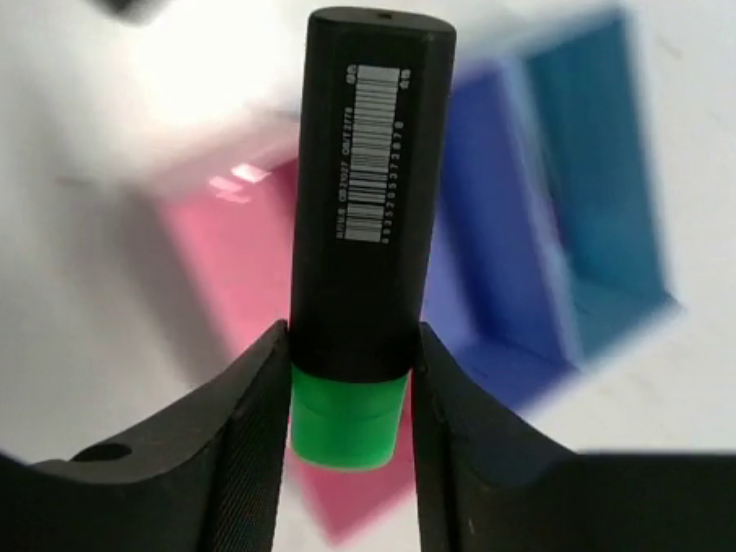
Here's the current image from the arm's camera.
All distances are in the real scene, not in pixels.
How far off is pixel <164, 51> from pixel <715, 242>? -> about 393 mm
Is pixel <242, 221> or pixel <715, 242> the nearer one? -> pixel <242, 221>
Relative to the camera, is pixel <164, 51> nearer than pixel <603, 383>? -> yes
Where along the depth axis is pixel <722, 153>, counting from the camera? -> about 434 mm
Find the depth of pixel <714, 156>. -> about 430 mm
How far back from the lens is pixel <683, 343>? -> about 466 mm
